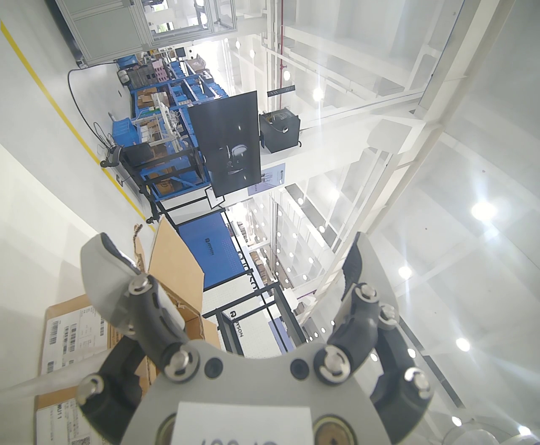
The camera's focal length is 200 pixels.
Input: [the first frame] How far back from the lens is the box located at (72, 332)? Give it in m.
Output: About 0.26 meters
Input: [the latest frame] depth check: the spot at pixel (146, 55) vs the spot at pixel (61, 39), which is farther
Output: The spot at pixel (146, 55)
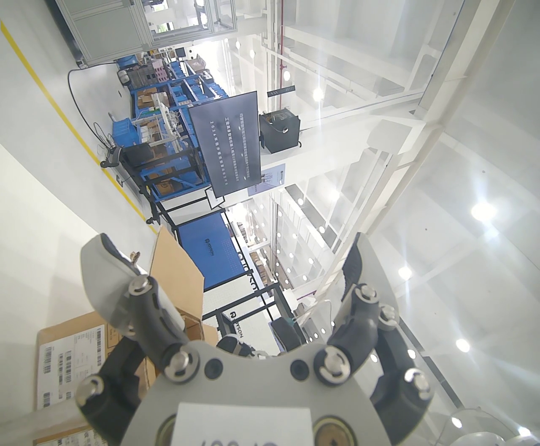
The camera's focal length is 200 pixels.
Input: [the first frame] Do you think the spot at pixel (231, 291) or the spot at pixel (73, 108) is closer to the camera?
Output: The spot at pixel (73, 108)
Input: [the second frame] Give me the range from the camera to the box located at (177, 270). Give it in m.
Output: About 0.42 meters
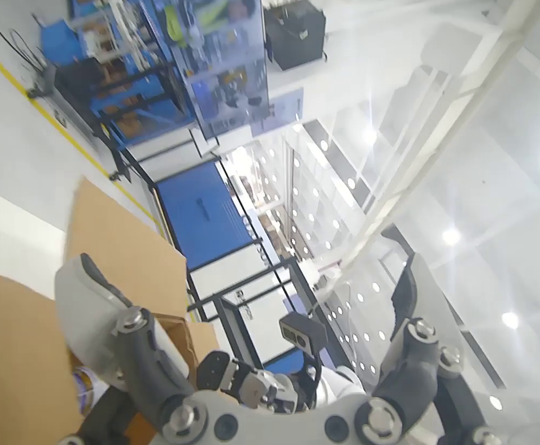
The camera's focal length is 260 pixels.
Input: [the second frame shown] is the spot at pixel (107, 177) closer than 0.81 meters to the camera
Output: Nope
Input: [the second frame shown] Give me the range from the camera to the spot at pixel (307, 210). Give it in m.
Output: About 6.47 meters
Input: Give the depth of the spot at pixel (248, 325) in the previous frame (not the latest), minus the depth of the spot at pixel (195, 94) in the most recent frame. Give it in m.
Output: 0.42 meters
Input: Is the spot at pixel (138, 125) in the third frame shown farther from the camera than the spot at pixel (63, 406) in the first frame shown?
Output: Yep
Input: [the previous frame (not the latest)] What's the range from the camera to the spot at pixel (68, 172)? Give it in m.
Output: About 1.43 meters
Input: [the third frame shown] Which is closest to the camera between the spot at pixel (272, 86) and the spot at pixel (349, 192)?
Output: The spot at pixel (272, 86)
